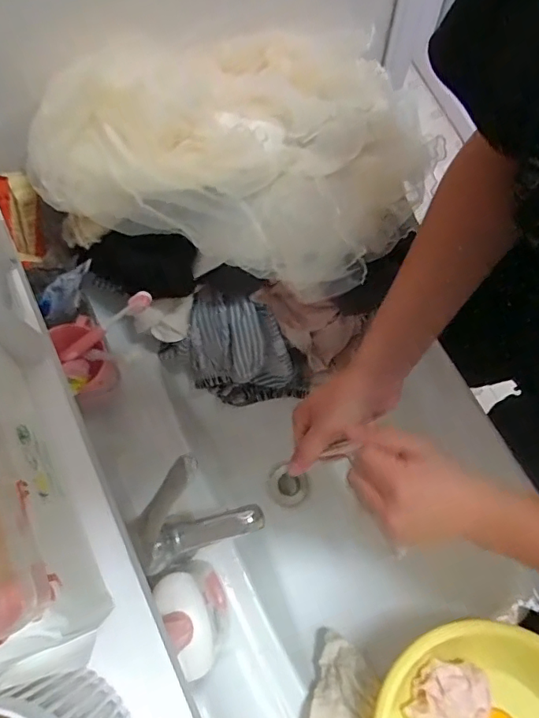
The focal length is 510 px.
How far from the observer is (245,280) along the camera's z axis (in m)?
0.62

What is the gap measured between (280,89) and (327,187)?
0.14 meters

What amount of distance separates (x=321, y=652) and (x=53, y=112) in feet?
2.17

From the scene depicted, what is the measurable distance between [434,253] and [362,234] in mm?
89

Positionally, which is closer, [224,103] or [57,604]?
[57,604]

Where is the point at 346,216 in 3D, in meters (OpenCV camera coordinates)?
(0.079, -0.147, 0.518)

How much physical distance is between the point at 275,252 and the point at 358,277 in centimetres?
10.1

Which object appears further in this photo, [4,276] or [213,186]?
[213,186]

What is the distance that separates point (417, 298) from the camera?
484mm

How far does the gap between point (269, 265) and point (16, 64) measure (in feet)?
0.98

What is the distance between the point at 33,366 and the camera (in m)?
0.31

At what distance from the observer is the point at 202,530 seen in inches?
19.84

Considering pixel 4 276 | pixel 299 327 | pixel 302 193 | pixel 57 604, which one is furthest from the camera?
pixel 299 327

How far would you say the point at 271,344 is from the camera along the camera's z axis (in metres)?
0.66

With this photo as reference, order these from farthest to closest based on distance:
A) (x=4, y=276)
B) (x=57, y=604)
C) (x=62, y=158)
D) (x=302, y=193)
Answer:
1. (x=302, y=193)
2. (x=62, y=158)
3. (x=4, y=276)
4. (x=57, y=604)

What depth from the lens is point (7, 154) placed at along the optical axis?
1.723 feet

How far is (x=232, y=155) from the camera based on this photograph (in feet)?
1.61

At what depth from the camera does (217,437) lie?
0.76 metres

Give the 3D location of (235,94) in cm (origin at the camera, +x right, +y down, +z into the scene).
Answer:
(-3.6, -27.9, 53.1)

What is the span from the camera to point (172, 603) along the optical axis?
494 millimetres

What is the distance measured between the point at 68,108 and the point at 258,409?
0.47 metres

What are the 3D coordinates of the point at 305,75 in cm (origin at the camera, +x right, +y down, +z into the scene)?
(4.0, -31.8, 56.3)

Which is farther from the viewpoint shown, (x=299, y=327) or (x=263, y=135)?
(x=299, y=327)
